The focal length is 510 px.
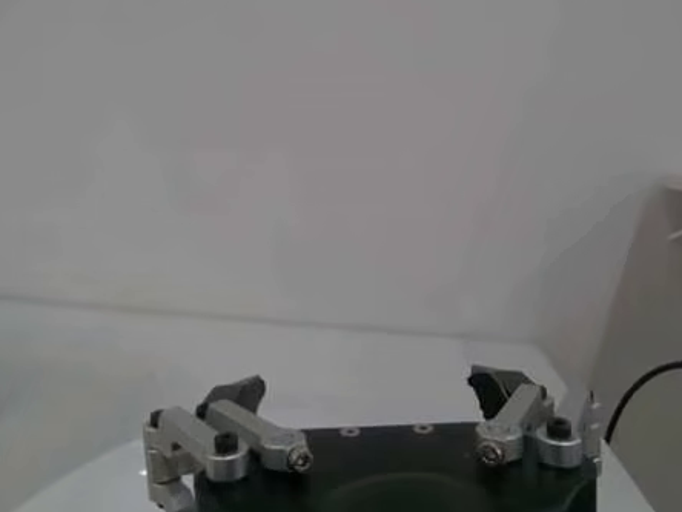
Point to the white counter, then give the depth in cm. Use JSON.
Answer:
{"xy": [231, 349], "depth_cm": 56.1}

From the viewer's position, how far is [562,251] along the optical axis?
595 mm

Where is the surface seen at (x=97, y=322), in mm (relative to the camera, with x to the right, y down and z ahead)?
(-295, 80, 610)

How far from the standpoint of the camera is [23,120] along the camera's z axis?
591mm

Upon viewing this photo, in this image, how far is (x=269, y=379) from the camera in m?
0.50

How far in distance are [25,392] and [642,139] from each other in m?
0.67

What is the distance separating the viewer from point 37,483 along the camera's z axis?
33.9cm

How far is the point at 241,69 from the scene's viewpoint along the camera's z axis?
559mm

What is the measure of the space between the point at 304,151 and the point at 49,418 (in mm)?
363

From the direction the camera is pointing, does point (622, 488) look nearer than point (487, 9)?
Yes

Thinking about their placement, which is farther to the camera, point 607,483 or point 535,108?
point 535,108

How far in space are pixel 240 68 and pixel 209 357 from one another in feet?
1.04

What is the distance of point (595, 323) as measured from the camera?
0.62m

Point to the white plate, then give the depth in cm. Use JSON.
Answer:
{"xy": [77, 495], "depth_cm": 30.2}

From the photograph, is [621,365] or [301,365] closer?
[301,365]

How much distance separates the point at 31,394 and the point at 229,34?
408 mm

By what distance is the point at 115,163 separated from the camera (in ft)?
1.96

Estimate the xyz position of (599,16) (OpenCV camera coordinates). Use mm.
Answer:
(267, -247, 522)

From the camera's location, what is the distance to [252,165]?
58.8cm
